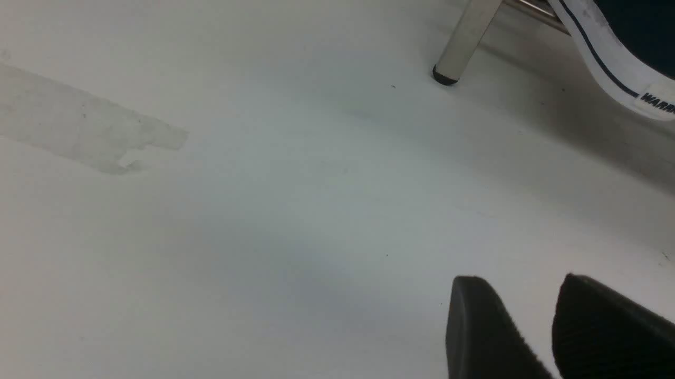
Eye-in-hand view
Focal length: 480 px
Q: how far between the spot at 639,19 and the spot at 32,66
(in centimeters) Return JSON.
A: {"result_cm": 31.9}
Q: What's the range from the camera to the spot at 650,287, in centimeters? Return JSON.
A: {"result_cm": 28.2}
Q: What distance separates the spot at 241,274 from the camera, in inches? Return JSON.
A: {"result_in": 7.8}
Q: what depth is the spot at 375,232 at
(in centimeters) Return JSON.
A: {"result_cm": 23.6}
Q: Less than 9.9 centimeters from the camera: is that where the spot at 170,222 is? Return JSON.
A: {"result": false}
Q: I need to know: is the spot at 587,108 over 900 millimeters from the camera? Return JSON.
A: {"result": false}
